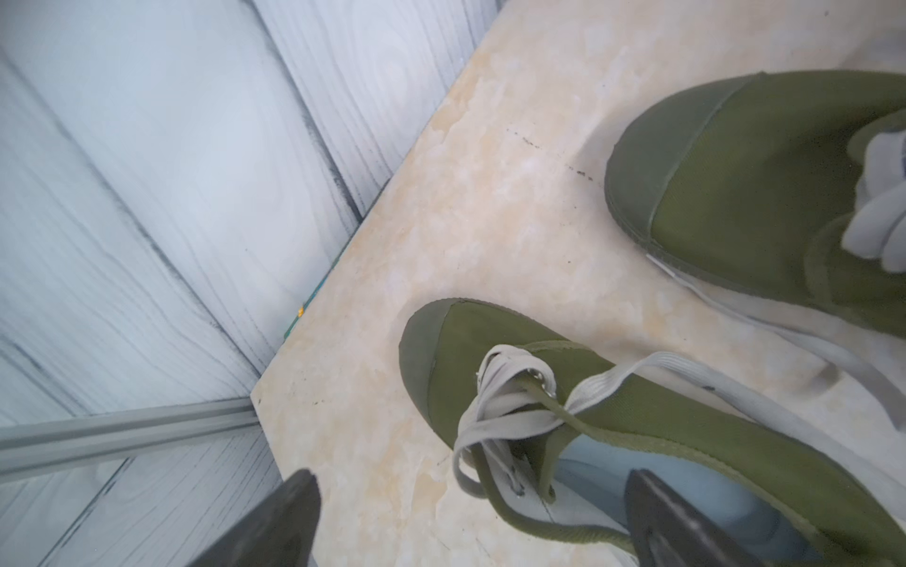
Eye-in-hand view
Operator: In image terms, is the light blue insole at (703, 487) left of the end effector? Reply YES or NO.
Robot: NO
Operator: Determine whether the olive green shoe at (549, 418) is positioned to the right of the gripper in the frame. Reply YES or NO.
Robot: YES
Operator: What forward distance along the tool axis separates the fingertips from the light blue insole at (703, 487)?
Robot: Estimated 2.9 centimeters.
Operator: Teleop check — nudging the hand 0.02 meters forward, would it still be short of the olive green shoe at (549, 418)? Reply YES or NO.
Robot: YES
